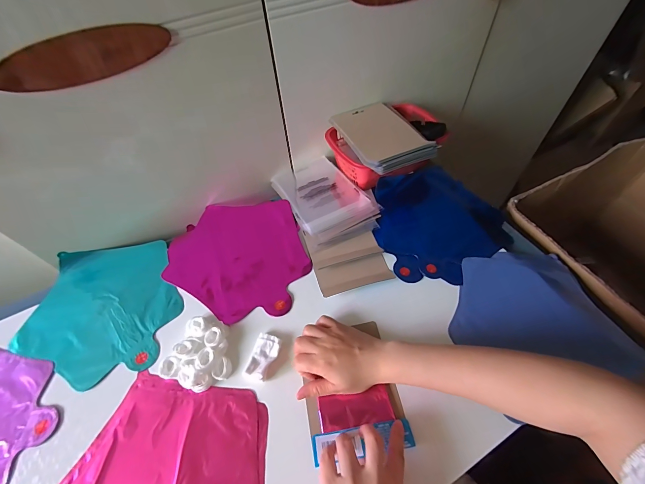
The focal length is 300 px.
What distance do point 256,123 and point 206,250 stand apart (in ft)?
1.161

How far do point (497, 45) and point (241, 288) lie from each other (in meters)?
1.175

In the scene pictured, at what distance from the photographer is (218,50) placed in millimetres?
646

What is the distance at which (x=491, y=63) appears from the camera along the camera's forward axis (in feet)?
3.464

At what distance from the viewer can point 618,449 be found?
24.6cm

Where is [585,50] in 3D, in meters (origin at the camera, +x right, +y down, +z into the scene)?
(0.779, -0.568, 0.882)

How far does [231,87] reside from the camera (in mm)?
682

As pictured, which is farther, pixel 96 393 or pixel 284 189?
pixel 284 189

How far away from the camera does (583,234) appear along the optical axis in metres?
0.963

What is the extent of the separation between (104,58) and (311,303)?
0.401 metres

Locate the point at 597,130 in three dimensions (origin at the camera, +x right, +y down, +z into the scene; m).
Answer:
(1.175, -0.476, 1.272)

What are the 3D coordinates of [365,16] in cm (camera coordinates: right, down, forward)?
(8.7, -46.1, 60.9)

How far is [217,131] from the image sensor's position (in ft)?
2.305

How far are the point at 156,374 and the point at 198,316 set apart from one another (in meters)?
0.088

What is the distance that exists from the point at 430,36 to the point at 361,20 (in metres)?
0.148

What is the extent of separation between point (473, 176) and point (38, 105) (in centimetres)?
146.6

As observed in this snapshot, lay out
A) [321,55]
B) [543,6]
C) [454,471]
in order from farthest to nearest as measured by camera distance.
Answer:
[543,6]
[321,55]
[454,471]

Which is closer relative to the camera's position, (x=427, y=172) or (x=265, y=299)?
(x=265, y=299)

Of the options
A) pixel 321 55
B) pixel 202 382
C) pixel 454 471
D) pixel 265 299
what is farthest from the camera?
pixel 321 55

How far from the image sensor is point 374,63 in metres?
0.667

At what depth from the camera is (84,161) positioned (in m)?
0.697

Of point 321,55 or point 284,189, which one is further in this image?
point 321,55

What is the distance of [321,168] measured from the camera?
2.075 ft
